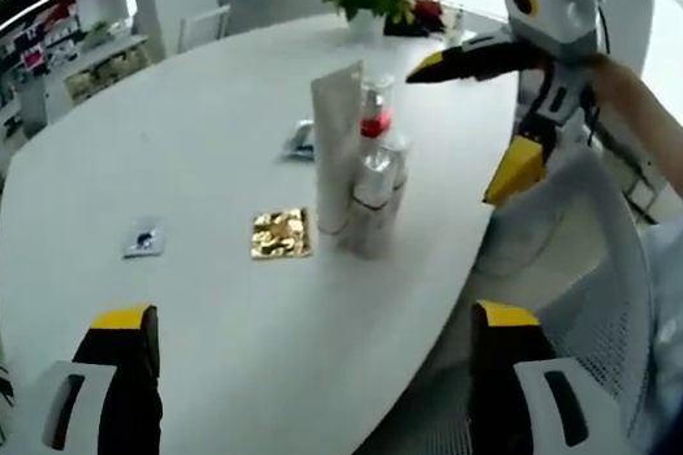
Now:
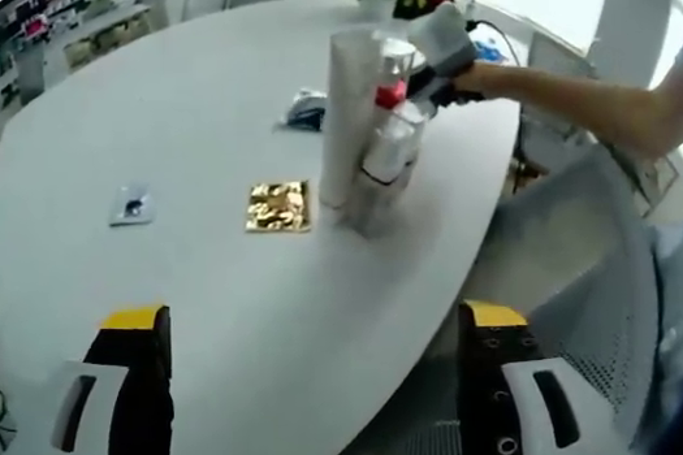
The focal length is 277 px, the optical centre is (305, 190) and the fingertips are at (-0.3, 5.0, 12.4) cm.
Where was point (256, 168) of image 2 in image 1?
[257, 199]
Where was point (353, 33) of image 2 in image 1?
[333, 73]
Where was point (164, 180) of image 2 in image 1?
[172, 213]
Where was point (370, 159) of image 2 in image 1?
[359, 187]
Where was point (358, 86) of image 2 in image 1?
[342, 122]
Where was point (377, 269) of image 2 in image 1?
[375, 288]
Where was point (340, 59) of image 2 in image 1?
[322, 98]
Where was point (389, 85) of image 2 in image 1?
[373, 116]
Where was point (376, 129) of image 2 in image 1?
[363, 158]
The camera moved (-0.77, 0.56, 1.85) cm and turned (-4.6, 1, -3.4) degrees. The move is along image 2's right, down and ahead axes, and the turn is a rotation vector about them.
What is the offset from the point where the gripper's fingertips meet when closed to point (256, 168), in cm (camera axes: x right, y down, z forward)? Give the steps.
Same point in image 1: (257, 199)
Lens distortion: small
Without the rotation = (257, 199) rotated by (4.6, -1, 3.4) degrees = (252, 174)
Parallax in y = 174 - 168 = 6 px, too small to triangulate
Estimated depth: about 32.1 cm
Right of the camera = (x - centre x) * depth / focal length = (256 - 305) * 32.1 / 277 = -5.7 cm
Down from the camera = (y - centre y) * depth / focal length = (168 - 190) * 32.1 / 277 = -2.5 cm
Offset = (right, down, depth) - fingertips = (-5.7, -2.5, 32.1) - (-0.3, 5.0, 12.4) = (-5.4, -7.5, 19.7) cm
Between the fingers? no
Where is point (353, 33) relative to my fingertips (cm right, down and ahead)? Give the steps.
Same point in image 1: (333, 73)
Lens distortion: too large to triangulate
Estimated depth: about 13.7 cm
Right of the camera: about 2.7 cm
Down from the camera: about -8.9 cm
Offset = (right, down, depth) - fingertips = (2.7, -8.9, 13.7) - (-0.3, 5.0, 12.4) = (3.0, -13.9, 1.3) cm
Between the fingers? no
